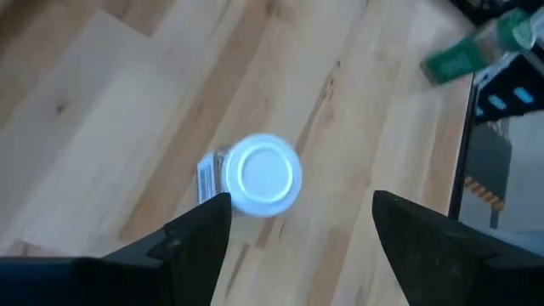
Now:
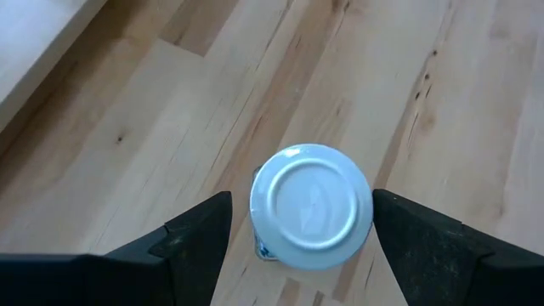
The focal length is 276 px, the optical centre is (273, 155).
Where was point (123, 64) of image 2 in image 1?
[60, 30]
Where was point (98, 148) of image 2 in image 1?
[34, 116]
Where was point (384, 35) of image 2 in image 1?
[305, 43]
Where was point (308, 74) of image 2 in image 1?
[244, 68]
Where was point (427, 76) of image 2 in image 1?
[331, 82]
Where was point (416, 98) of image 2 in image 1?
[323, 98]
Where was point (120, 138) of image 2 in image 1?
[60, 108]
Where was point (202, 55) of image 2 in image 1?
[148, 36]
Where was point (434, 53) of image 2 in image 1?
[338, 63]
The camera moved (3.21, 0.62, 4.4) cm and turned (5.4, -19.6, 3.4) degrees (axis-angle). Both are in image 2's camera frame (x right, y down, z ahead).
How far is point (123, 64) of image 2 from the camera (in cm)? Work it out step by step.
Match in image 1: (60, 30)
Lens distortion: small
With the camera's turn undone = (60, 30) rotated by (-5.4, 19.6, -3.4) degrees = (182, 86)
Parallax in x = 182 - 123 = 59 px
Pixels from centre = 182 - 273 = -91 px
Depth = (focal length * move right - pixels from centre * move ahead) / parallax = (276 * 3.21 - (-91) * 4.4) / 59 = (885.96 - (-400.4)) / 59 = 1286.36 / 59 = 21.8 cm
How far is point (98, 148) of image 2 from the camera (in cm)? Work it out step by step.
Match in image 1: (34, 116)
Lens distortion: small
With the camera's turn undone = (34, 116) rotated by (-5.4, 19.6, -3.4) degrees = (166, 156)
Parallax in x = 166 - 98 = 68 px
Pixels from centre = 166 - 273 = -107 px
Depth = (focal length * move right - pixels from centre * move ahead) / parallax = (276 * 3.21 - (-107) * 4.4) / 68 = (885.96 - (-470.8)) / 68 = 1356.76 / 68 = 20.0 cm
